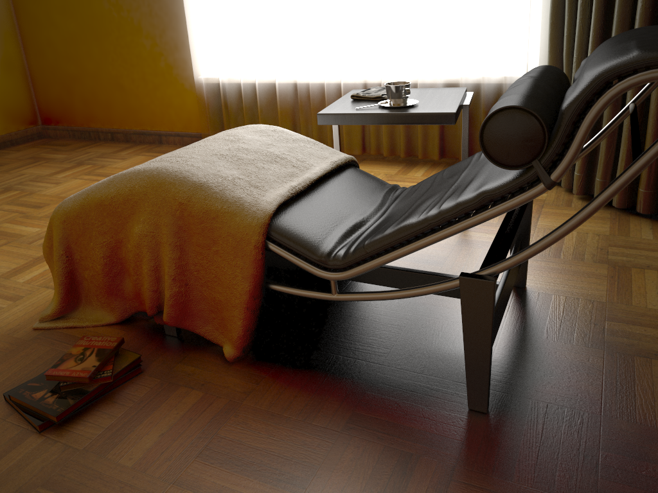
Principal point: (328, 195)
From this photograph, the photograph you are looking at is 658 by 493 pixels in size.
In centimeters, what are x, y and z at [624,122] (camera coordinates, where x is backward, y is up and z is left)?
(-223, 29, -116)

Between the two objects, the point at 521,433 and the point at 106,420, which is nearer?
the point at 521,433

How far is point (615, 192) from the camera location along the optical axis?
3.40 ft

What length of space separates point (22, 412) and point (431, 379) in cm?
101

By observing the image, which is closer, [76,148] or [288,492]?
[288,492]

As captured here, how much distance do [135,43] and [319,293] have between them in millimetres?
3052

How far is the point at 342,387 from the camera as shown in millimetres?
1412

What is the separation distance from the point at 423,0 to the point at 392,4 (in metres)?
0.17

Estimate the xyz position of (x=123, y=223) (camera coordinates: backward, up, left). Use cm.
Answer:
(-162, -8, 59)

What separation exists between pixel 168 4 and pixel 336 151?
231 cm

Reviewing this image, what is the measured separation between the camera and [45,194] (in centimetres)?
312

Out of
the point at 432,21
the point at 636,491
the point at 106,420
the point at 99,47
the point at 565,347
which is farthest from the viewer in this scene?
the point at 99,47

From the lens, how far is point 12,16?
4275mm

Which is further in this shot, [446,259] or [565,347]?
[446,259]

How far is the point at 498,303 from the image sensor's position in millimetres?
1427

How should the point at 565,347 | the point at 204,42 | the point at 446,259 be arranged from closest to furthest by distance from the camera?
the point at 565,347 < the point at 446,259 < the point at 204,42

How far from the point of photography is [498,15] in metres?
2.75

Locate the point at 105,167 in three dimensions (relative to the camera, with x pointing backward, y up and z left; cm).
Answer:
(-357, 18, 140)

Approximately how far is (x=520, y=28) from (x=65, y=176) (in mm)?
2700

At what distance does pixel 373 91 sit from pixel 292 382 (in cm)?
129

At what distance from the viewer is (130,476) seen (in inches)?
46.8

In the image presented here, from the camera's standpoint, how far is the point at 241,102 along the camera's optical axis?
140 inches

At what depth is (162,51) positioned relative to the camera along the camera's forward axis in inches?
149
